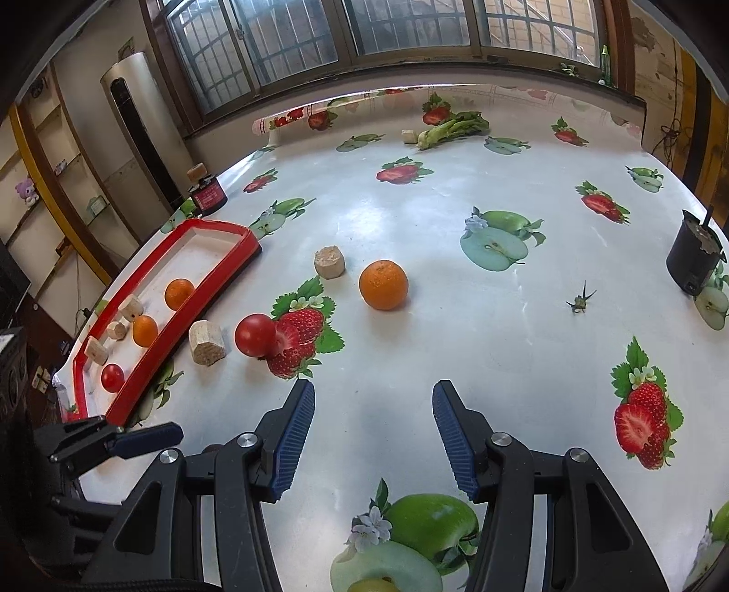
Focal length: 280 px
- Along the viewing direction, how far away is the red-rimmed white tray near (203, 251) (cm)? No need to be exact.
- Approximately 33 cm.
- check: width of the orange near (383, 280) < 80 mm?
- Yes.
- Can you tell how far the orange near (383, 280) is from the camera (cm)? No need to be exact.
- Approximately 19 cm.
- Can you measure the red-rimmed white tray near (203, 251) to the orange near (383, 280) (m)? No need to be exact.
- Approximately 0.28 m.
